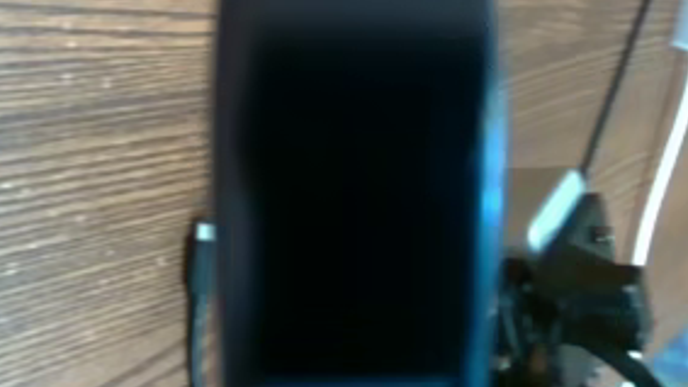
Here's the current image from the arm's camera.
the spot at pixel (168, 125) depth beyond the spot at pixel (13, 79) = 4.4 centimetres
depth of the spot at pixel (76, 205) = 24.0 centimetres
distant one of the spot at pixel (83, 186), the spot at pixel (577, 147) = The spot at pixel (577, 147)
